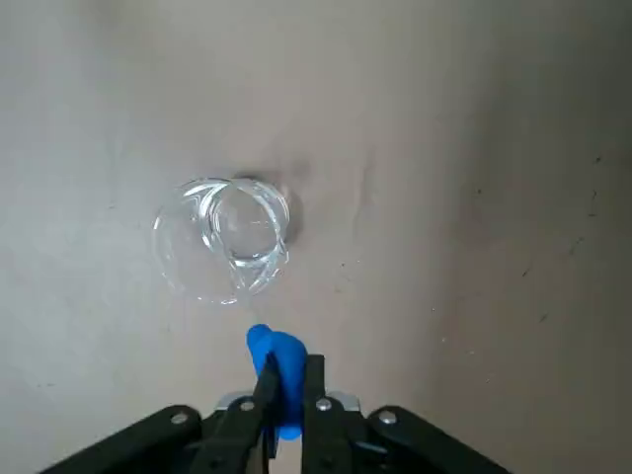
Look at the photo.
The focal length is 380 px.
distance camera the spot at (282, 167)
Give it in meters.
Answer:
Close to 0.378 meters.
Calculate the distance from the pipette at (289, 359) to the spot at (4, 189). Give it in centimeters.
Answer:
Approximately 39.6 centimeters.
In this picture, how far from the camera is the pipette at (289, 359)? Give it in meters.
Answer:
0.143 meters, roughly.
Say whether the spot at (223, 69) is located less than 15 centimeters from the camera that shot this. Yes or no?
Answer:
No
